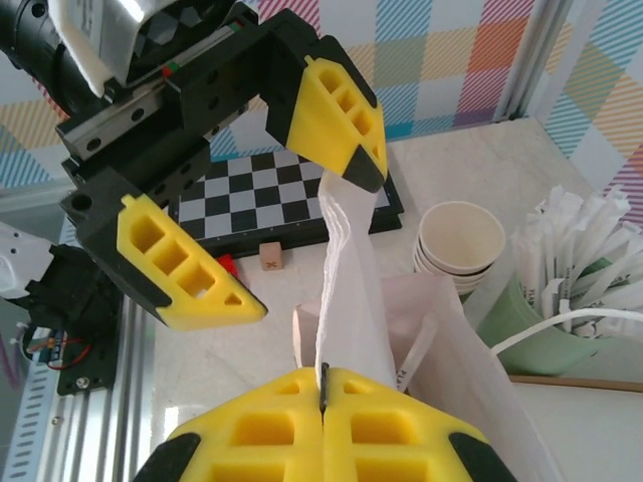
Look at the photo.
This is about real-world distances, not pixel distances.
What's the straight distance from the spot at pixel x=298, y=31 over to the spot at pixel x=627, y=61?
581 millimetres
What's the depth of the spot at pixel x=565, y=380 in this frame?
423 millimetres
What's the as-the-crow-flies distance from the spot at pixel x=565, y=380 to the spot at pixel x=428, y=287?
248 millimetres
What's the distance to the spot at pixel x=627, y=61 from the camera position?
533 millimetres
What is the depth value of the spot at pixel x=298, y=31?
174 millimetres
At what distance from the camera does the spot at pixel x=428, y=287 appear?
301 millimetres
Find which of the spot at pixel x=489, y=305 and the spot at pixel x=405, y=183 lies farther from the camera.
the spot at pixel x=405, y=183
